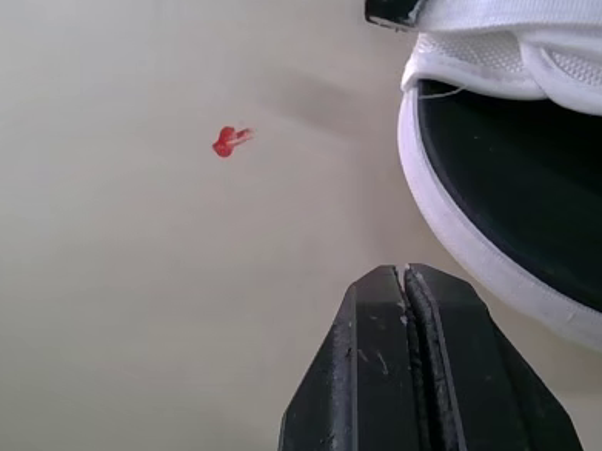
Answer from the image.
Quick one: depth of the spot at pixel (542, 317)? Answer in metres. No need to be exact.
0.14
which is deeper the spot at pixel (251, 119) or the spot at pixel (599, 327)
spot at pixel (251, 119)
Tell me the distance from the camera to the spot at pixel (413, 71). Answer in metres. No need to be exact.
0.17
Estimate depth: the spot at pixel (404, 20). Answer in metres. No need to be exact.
0.16
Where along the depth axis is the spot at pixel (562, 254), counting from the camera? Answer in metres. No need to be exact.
0.13
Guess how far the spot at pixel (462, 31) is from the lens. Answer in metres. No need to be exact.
0.15
